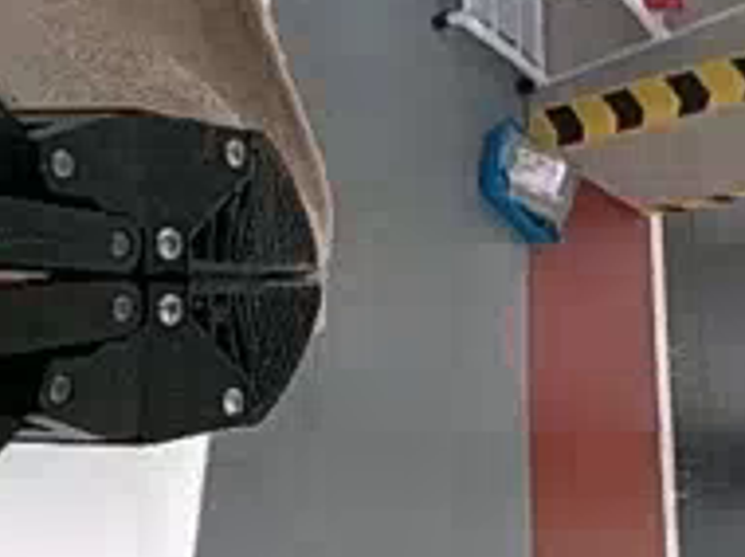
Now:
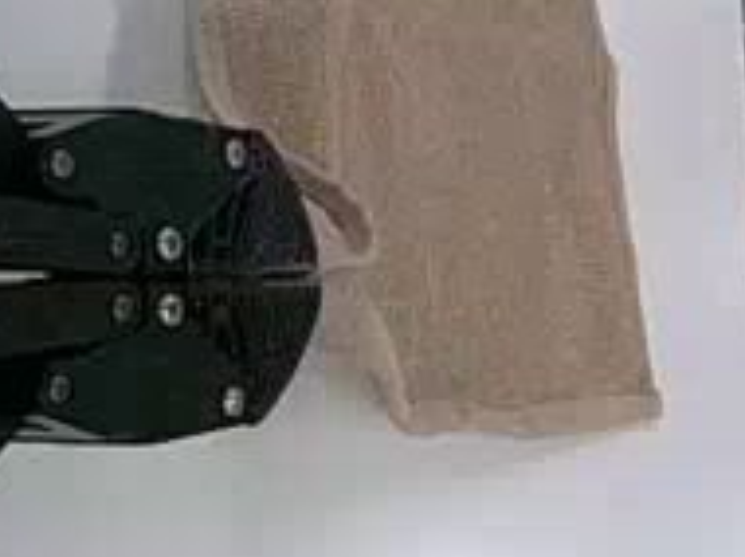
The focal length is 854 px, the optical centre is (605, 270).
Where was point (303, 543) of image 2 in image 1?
out of view
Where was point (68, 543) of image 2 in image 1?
out of view
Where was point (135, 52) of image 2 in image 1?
out of view
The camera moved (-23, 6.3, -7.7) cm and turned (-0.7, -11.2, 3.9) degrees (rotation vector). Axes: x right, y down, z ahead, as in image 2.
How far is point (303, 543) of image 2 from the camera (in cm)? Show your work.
Match in image 1: out of view, so can't triangulate
Estimated depth: about 29.5 cm
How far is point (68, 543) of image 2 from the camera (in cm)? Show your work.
Match in image 1: out of view, so can't triangulate
Estimated depth: about 24.1 cm
